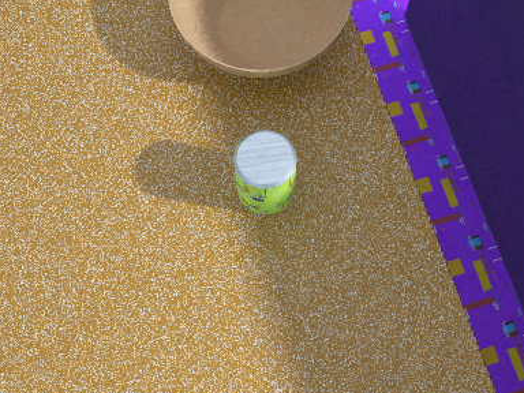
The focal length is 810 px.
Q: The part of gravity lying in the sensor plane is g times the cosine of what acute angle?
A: Around 72°.
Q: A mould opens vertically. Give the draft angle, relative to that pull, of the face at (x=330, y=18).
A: Around 38°.
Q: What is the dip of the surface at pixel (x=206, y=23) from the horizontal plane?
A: Around 42°.
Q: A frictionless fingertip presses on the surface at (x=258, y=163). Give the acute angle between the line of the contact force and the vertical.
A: Around 0°.
